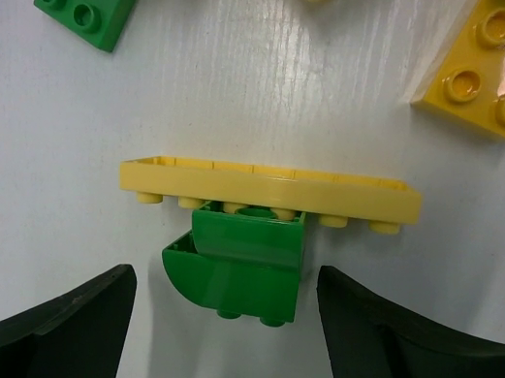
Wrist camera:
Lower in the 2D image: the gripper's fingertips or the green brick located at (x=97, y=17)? the gripper's fingertips
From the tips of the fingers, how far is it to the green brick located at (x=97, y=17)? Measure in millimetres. 104
